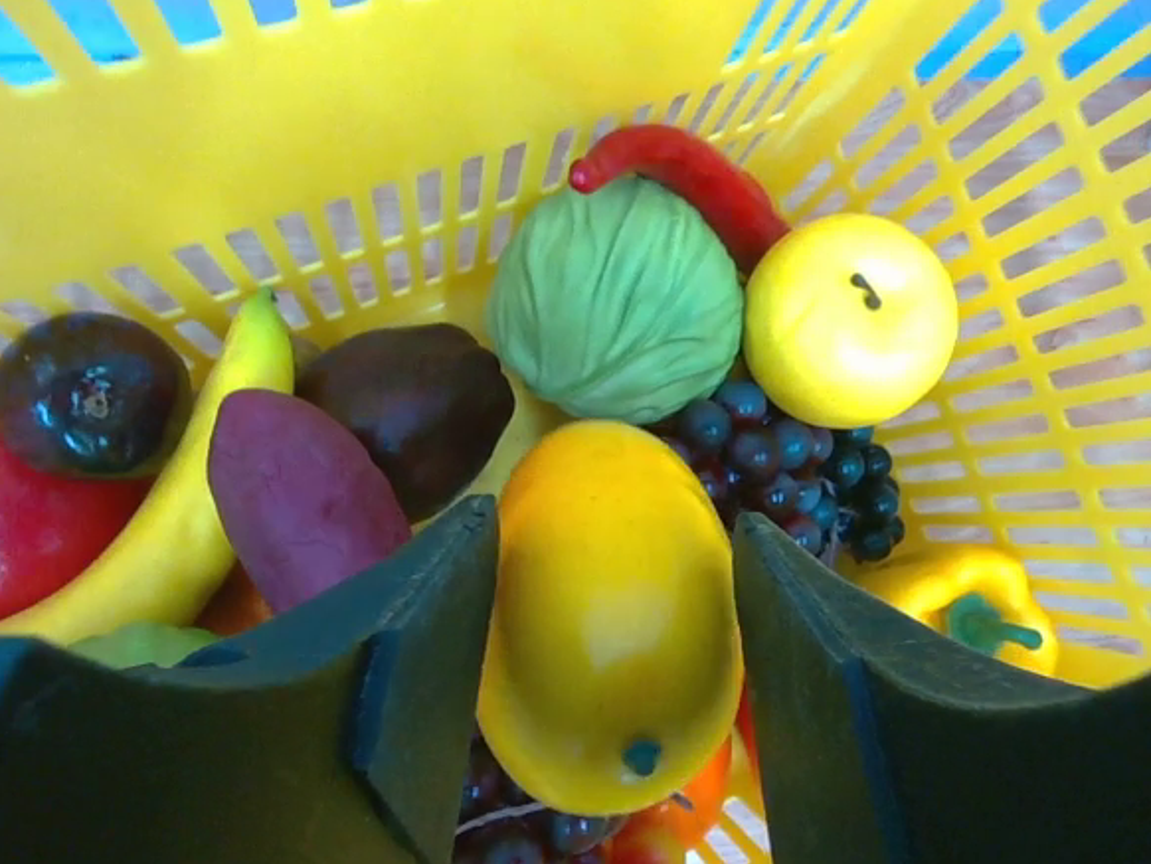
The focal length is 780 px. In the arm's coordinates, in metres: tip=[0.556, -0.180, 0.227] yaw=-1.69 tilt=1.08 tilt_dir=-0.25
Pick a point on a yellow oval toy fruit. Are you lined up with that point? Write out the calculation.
Yellow oval toy fruit: at (612, 669)
Where the gripper would land if lowered vertically: (613, 520)
Offset right in the picture ≈ -0.004 m
Offset up in the picture ≈ -0.026 m
Picture right, in the arm's axes = (cos(yaw), sin(yaw)) = (cos(-1.69), sin(-1.69)) = (-0.119, -0.993)
Picture up, in the arm's axes = (-sin(yaw), cos(yaw)) = (0.993, -0.119)
Move = offset right × picture right + offset up × picture up = -0.004 × (-0.119, -0.993) + (-0.026) × (0.993, -0.119) = (-0.025, 0.007) m
Goal = tip + move = (0.556, -0.180) + (-0.025, 0.007) = (0.531, -0.173) m
Distance to move = √((-0.025)² + 0.007²) = 0.026 m
Lined up (within 0.02 m)? 0.026 ≥ 0.02, so no
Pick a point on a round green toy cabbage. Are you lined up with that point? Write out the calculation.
Round green toy cabbage: at (616, 293)
Where the gripper would land if lowered vertically: (613, 520)
Offset right in the picture ≈ 0.021 m
Offset up in the picture ≈ 0.085 m
Picture right, in the arm's axes = (cos(yaw), sin(yaw)) = (cos(-1.69), sin(-1.69)) = (-0.119, -0.993)
Picture up, in the arm's axes = (-sin(yaw), cos(yaw)) = (0.993, -0.119)
Move = offset right × picture right + offset up × picture up = 0.021 × (-0.119, -0.993) + 0.085 × (0.993, -0.119) = (0.082, -0.031) m
Goal = tip + move = (0.556, -0.180) + (0.082, -0.031) = (0.638, -0.211) m
Distance to move = √(0.082² + (-0.031)²) = 0.088 m
Lined up (within 0.02 m)? 0.088 ≥ 0.02, so no
